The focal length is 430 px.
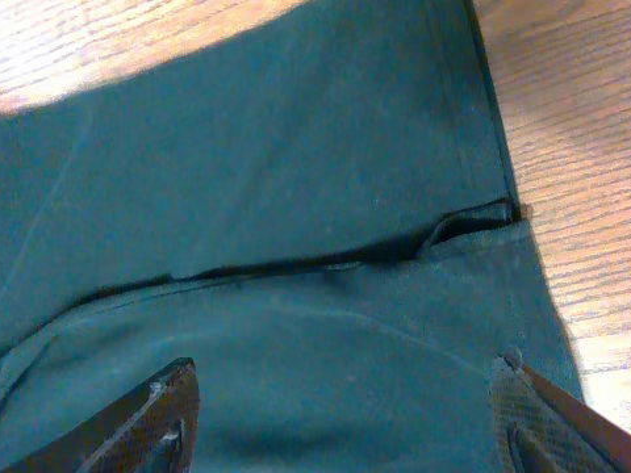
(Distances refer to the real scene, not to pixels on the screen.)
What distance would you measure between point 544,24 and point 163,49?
0.21m

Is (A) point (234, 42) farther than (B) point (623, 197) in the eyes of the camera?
Yes

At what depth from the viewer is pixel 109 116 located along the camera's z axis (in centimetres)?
28.1

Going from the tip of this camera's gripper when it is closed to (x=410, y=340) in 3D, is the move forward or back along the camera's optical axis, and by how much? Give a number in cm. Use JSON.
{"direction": "forward", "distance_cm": 13.4}

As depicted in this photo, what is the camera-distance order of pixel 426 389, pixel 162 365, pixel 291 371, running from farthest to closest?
pixel 162 365 → pixel 291 371 → pixel 426 389

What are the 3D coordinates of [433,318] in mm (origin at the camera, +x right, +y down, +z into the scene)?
(63, 44, 223)

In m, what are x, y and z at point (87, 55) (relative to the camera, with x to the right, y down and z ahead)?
(-0.147, -0.117, 0.283)

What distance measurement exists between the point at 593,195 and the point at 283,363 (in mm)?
189

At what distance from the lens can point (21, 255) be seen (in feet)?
1.05

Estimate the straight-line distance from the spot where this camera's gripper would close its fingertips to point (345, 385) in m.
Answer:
0.16

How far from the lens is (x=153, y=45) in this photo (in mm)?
265

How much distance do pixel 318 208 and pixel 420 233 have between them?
0.06 metres

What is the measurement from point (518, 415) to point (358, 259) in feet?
0.52

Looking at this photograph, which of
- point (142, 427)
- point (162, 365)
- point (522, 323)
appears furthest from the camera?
point (162, 365)

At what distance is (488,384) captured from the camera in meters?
0.22

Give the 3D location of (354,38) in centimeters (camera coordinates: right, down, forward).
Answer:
(2.1, -10.4, 22.2)

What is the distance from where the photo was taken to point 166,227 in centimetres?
27.6

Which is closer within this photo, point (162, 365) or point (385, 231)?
point (385, 231)

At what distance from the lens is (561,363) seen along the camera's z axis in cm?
20.3

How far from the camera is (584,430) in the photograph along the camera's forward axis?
0.06 m

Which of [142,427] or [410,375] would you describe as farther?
[410,375]

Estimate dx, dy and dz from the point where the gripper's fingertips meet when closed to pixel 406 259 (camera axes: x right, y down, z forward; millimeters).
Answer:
(43, -22, 130)

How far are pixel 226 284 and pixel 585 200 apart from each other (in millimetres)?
200

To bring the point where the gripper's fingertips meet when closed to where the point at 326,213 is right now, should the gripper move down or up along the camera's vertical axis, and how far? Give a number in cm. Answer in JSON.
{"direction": "up", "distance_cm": 4.7}

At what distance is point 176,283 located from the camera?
0.28 m

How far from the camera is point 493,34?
19.9 centimetres

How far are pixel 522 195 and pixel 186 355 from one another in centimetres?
22.2
